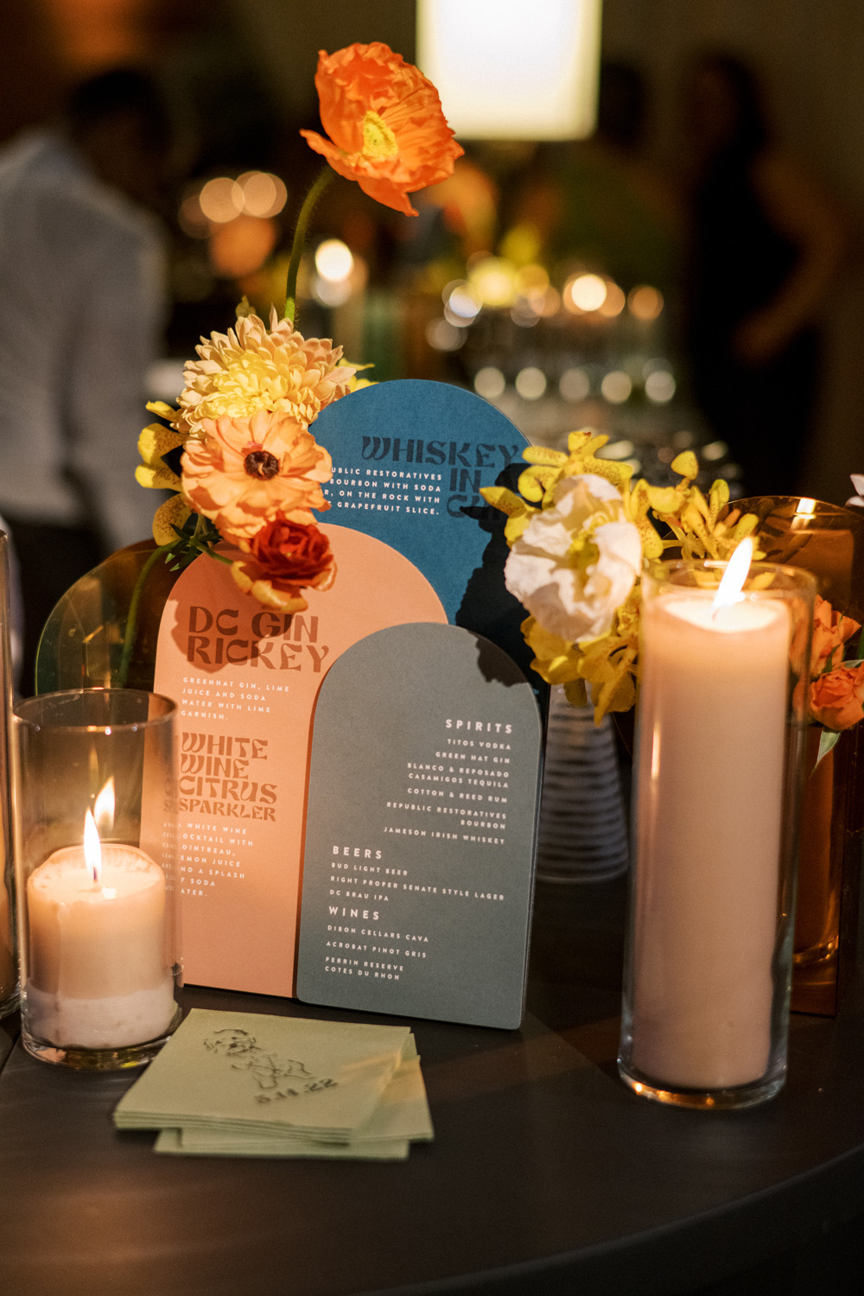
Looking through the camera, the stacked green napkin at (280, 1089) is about 84 centimeters away.
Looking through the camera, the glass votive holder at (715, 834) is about 83 centimeters away.
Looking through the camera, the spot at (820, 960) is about 92 centimeters away.
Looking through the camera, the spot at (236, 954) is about 94 centimeters away.
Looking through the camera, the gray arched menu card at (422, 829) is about 92 centimeters away.
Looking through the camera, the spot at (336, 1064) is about 86 centimeters away.
